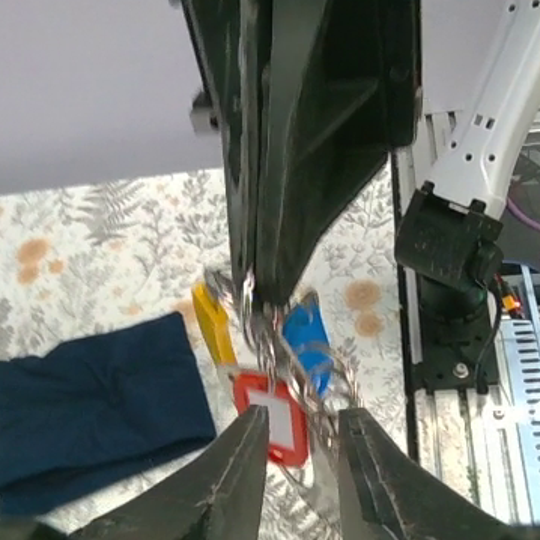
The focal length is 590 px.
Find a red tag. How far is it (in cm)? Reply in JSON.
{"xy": [285, 409], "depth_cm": 16.5}
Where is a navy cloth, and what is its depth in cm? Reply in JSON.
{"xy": [110, 406], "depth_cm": 58.4}
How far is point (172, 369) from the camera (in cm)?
59.5
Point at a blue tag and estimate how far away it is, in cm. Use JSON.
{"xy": [304, 330], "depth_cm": 17.1}
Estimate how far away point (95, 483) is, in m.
0.561
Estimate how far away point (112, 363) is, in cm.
59.1
